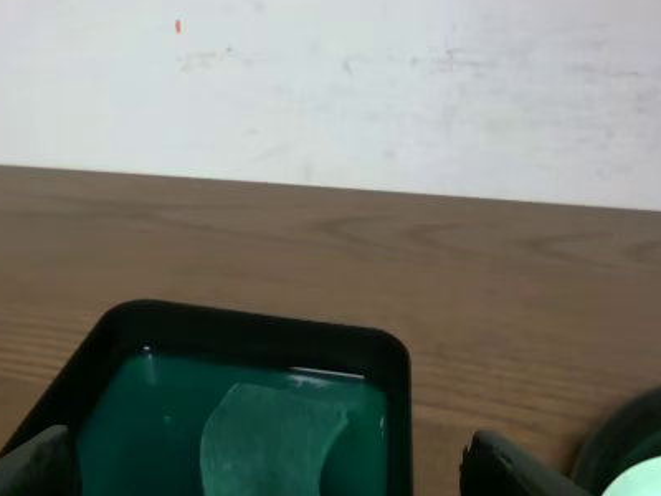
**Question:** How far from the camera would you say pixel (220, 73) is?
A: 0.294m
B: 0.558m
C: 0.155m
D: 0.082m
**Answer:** B

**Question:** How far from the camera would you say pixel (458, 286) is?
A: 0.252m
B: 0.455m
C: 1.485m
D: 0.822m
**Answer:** B

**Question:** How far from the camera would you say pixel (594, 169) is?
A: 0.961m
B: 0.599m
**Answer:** B

